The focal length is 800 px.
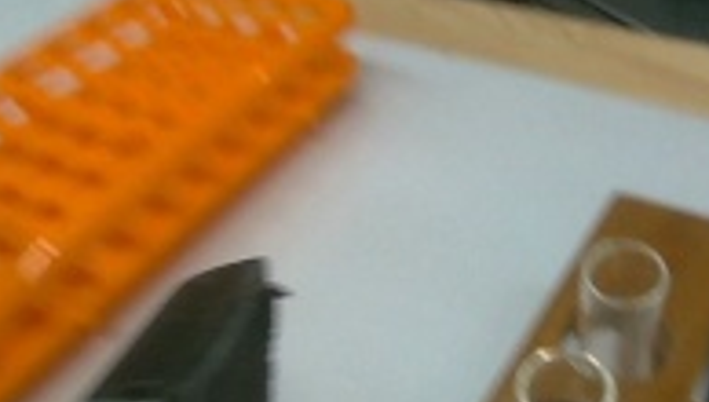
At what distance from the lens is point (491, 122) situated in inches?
14.61

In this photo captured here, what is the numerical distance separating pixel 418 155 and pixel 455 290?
0.282 feet

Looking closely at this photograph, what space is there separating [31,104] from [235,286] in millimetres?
284

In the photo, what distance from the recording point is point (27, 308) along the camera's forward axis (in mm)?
267

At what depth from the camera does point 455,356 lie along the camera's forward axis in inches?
10.53

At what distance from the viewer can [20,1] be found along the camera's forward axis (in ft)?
1.79

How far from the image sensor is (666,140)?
1.122 ft

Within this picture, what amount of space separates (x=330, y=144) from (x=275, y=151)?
2.6 centimetres

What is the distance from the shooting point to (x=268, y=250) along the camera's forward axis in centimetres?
32.4

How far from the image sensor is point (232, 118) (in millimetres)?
324

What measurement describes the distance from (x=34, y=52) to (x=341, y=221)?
164 mm

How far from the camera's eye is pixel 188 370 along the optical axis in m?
0.07

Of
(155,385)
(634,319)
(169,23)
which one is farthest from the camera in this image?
(169,23)

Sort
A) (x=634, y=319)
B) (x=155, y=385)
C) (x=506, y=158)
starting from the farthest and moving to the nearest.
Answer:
(x=506, y=158), (x=634, y=319), (x=155, y=385)

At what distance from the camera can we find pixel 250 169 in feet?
1.12

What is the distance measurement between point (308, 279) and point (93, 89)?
0.12m

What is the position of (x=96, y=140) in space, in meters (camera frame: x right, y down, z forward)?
(-0.099, -0.022, 0.318)

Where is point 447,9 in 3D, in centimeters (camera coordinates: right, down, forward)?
(5.9, -11.9, 50.7)

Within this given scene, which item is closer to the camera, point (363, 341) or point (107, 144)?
point (363, 341)

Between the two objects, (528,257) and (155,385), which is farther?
(528,257)

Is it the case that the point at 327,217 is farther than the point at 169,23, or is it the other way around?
the point at 169,23

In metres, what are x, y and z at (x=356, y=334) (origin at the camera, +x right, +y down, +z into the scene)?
(0.001, 0.048, 0.282)

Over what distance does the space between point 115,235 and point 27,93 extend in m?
0.09
